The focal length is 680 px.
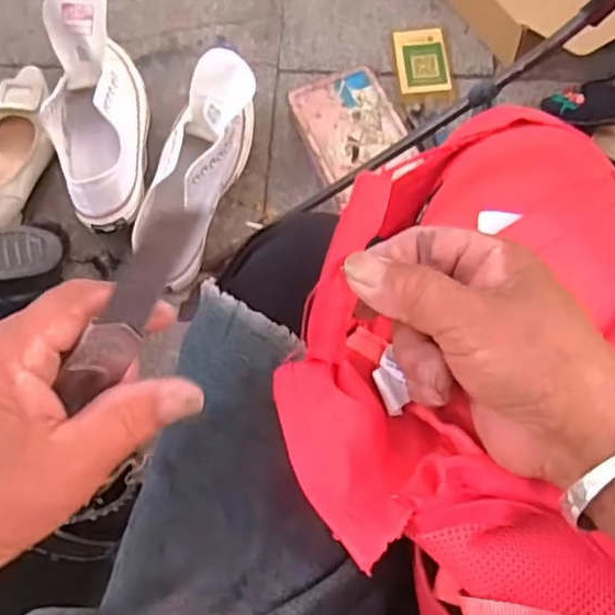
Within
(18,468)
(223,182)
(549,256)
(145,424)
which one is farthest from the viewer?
(223,182)

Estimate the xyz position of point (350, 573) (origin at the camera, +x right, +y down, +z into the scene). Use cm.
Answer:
(2.0, 12.0, 31.0)

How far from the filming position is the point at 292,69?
2.965 feet

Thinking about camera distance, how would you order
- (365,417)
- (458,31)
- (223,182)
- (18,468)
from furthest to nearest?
1. (458,31)
2. (223,182)
3. (365,417)
4. (18,468)

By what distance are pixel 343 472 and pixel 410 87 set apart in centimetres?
70.3

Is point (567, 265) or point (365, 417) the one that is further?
point (567, 265)

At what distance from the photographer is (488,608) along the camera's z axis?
263 millimetres

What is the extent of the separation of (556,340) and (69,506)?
179mm

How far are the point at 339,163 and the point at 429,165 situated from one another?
0.341 metres

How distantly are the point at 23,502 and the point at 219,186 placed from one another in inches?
23.41

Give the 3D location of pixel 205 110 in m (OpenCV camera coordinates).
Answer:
(-0.119, -0.232, 0.800)

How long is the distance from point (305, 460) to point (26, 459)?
10.2cm

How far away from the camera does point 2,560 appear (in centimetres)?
23.5

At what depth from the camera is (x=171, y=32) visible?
92.4 cm

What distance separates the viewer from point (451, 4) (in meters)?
0.910

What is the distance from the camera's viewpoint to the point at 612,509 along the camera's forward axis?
0.774 ft

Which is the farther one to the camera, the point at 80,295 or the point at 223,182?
the point at 223,182

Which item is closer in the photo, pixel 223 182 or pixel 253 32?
pixel 223 182

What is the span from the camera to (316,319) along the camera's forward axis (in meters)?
0.282

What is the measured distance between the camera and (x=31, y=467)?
23.5cm

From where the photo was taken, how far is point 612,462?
224mm

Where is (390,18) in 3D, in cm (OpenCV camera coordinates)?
(11.3, -39.5, 91.9)

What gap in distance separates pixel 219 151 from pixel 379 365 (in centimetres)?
53.2
